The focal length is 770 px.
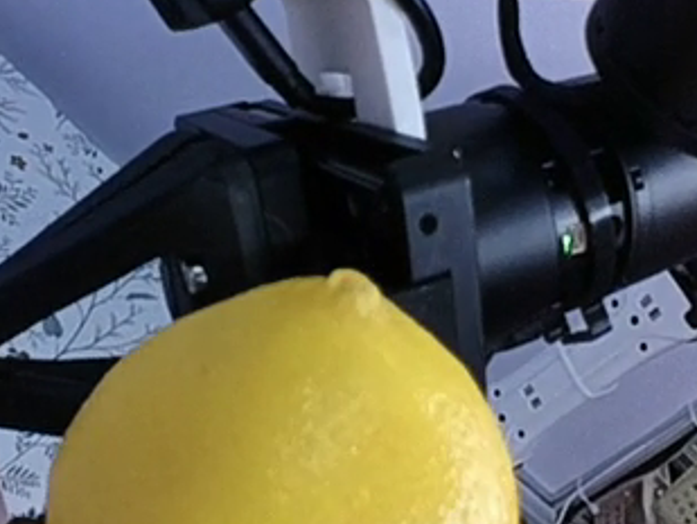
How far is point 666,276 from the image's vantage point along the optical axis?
451 mm

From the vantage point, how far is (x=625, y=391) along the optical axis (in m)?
0.785

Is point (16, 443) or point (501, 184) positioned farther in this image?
point (16, 443)

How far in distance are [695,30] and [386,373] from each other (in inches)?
3.88

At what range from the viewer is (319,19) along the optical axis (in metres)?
0.148

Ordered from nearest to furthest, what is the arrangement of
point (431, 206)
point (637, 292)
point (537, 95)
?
point (431, 206) → point (537, 95) → point (637, 292)

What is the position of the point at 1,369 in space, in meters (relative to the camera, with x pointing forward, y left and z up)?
(0.144, 0.069, -0.023)

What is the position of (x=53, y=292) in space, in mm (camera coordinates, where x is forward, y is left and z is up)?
(136, 55, -6)

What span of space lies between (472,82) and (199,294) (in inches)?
22.48

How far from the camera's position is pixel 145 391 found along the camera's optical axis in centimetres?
8.0

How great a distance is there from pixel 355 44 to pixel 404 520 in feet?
0.319

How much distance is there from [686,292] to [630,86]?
1.115ft

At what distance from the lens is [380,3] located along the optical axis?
135mm

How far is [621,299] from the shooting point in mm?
465

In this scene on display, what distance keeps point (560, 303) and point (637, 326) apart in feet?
1.059

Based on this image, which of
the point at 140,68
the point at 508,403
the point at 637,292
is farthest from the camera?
the point at 140,68

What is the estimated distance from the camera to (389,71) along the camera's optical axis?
0.457ft

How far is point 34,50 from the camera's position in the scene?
29.81 inches

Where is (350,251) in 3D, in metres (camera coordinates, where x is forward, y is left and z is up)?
(0.140, 0.000, 0.002)

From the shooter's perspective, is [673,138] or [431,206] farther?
[673,138]

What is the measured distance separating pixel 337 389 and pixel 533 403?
1.472 feet

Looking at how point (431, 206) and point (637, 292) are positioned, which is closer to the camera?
point (431, 206)

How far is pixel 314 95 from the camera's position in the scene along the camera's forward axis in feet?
0.508
